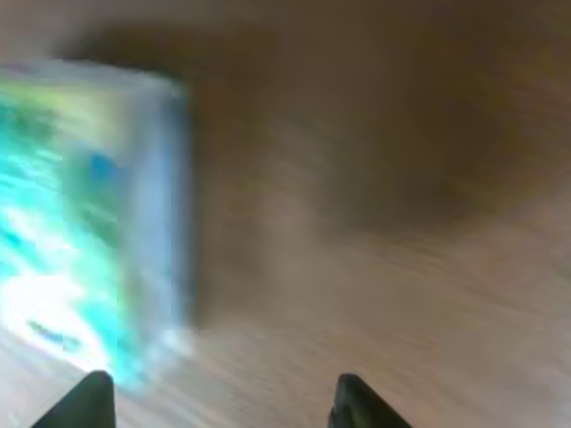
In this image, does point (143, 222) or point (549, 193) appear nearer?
point (549, 193)

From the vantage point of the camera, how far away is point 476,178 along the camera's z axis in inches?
4.05

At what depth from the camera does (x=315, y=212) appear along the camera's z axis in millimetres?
121

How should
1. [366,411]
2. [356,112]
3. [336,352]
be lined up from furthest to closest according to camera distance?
[336,352]
[356,112]
[366,411]

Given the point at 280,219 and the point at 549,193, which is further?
the point at 280,219

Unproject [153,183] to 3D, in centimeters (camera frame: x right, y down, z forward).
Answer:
(-3.1, -0.7, 12.6)

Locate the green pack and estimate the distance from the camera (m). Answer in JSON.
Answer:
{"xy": [77, 219], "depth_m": 0.121}

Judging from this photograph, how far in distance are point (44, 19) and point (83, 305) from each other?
7.6cm

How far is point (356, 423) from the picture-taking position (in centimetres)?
7.9

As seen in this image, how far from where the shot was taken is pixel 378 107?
0.11m

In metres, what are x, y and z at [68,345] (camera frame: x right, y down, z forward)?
(-0.056, 0.034, 0.137)

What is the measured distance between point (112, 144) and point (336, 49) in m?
0.05

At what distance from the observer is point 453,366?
119 mm

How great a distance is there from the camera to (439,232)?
11.0 centimetres

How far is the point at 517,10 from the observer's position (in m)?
0.09

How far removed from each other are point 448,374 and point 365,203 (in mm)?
40

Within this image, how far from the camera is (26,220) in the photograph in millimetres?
126
